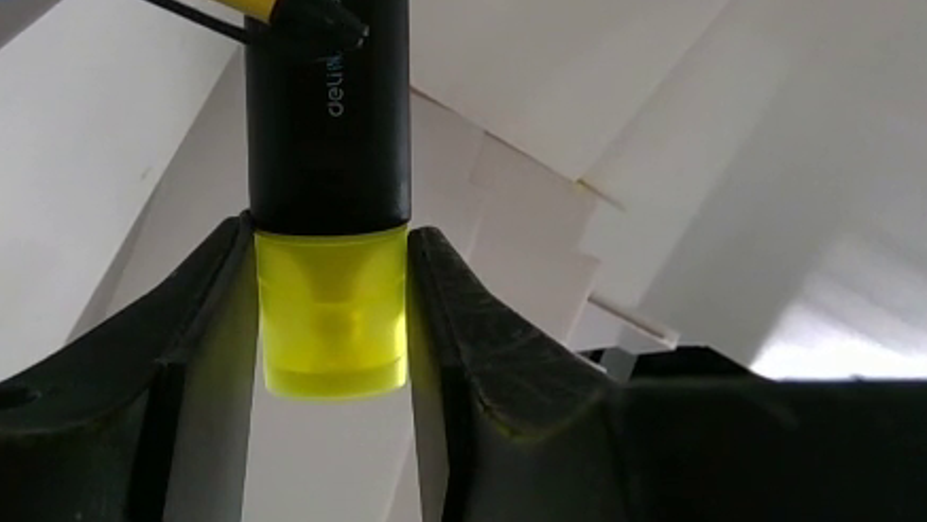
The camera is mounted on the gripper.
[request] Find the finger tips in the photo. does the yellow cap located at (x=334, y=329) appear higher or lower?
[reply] lower
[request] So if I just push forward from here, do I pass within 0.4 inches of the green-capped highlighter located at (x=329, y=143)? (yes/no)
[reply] no
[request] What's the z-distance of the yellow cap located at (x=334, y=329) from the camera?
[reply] 5.2 inches
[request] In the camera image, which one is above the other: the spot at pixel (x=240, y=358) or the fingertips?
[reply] the fingertips
